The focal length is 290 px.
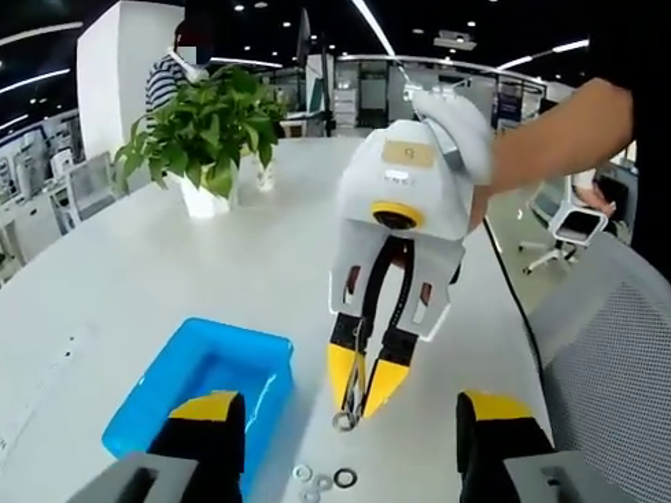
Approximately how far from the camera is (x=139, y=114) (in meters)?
2.224

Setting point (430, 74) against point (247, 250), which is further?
point (430, 74)

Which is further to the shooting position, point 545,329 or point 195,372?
point 545,329

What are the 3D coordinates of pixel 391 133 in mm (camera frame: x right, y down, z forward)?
(28, -59, 135)

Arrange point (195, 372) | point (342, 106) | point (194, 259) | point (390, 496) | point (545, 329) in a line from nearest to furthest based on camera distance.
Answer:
point (390, 496) → point (195, 372) → point (545, 329) → point (194, 259) → point (342, 106)

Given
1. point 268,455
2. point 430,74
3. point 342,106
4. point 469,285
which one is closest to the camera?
point 268,455

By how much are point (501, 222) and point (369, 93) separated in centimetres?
431.6

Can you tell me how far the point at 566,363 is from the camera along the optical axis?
0.752 ft

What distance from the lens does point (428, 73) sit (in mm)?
4862

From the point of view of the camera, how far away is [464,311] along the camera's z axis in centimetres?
34.2

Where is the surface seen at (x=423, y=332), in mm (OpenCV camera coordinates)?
(55, 50, 170)

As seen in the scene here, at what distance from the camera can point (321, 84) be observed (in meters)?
1.662

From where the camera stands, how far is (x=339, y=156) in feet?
3.771

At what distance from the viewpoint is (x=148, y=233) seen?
1.910 feet

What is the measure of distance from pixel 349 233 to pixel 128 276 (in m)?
0.457

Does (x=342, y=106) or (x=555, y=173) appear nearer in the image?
(x=555, y=173)

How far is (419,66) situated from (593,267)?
6.117 meters

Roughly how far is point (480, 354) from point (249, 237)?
1.434ft

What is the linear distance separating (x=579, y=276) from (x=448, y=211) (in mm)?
258

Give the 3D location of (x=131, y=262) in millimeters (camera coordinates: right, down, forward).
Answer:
(-407, 16, 472)

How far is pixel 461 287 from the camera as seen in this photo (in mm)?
385

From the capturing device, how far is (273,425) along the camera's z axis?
0.213 meters

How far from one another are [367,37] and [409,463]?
19.713 feet
